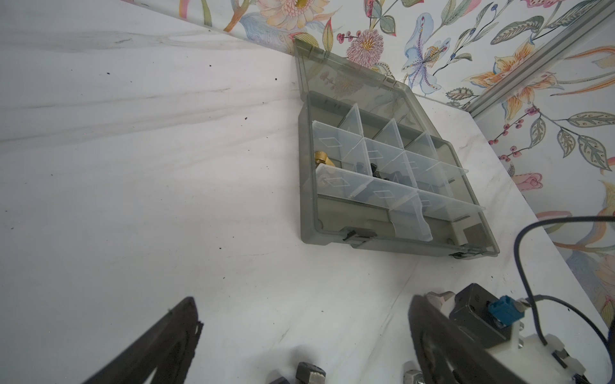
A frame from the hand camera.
[request] What distance is point (326,324) from the camera at? In centimetres, please. A rough figure will do. Tell me briefly.
[reply] I'd say 21 cm.
[request] Okay, point (60,285) versus point (448,42): which one's closer to the camera? Tell me briefly.
[reply] Point (60,285), by the look of it.
[request] Hey, which is nearer the camera, point (266,168) or point (194,296)? Tell me briefly.
[reply] Point (194,296) is closer.
